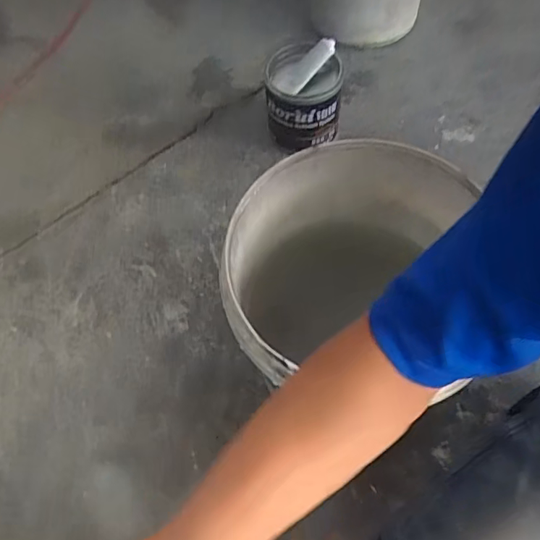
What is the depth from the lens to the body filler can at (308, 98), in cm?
104.3
